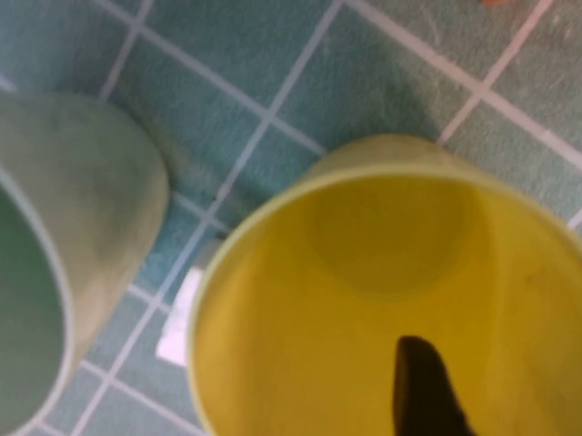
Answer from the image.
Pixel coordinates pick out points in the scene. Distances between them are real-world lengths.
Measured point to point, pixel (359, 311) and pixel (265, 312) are 2 inches apart.
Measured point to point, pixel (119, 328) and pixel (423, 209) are 5 inches apart.
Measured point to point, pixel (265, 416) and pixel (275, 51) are 5 inches apart.
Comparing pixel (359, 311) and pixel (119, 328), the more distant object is pixel (119, 328).
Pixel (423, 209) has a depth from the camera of 8 inches.
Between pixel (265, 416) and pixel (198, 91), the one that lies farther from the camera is pixel (198, 91).
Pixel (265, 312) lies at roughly 7 inches from the camera.
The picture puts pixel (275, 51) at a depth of 7 inches.
